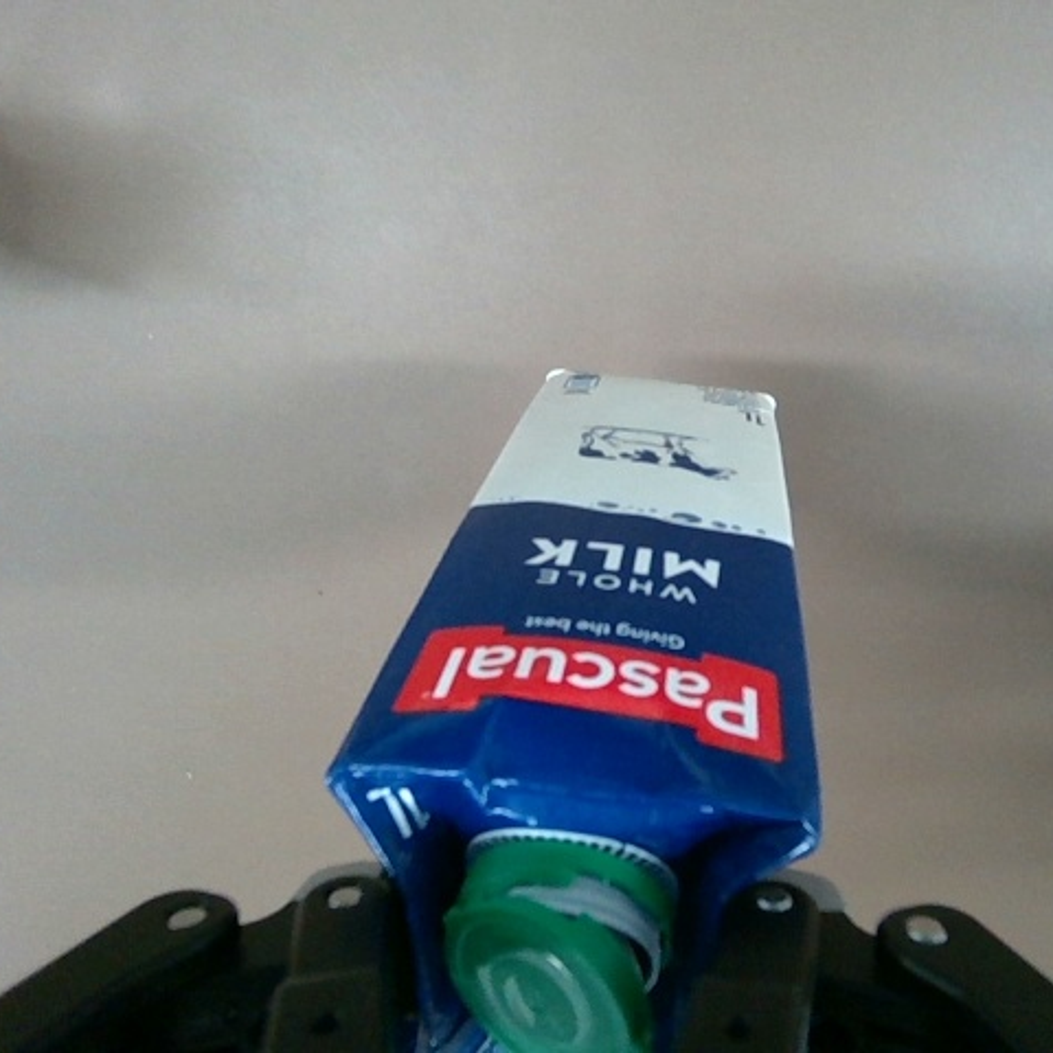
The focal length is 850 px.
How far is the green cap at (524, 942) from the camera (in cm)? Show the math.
True span ~ 2.9 cm
Edge pixels: (447, 937), (665, 953)
Span in the image = sqrt((665 - 447)**2 + (953 - 937)**2) = 219 px
Depth = focal length * true span / span in the image = 850 * 2.9 / 219 = 11.3 cm
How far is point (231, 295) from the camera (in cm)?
43.8
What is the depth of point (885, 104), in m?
0.410
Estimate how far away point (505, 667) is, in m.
0.130
